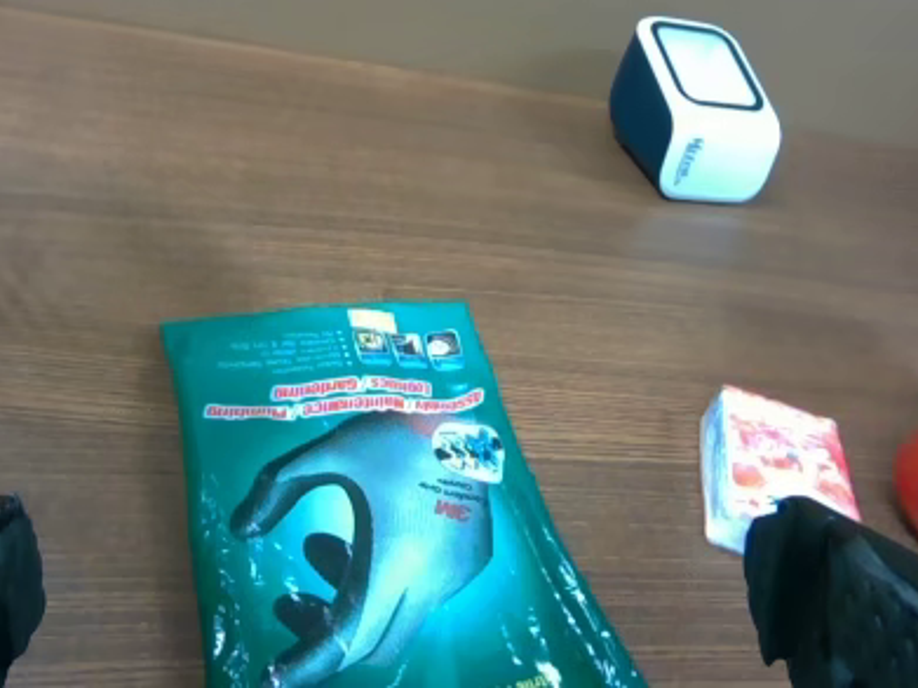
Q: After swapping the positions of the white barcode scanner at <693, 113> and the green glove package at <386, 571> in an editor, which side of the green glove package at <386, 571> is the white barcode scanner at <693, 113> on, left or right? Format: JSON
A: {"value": "left"}
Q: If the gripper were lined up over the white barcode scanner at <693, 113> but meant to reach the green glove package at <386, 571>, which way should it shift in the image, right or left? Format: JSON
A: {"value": "left"}
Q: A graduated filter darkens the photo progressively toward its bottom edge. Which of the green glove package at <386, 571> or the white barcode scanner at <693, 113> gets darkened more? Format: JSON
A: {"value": "the green glove package"}
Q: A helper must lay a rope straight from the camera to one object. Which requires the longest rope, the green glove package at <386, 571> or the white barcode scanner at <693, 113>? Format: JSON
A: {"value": "the white barcode scanner"}
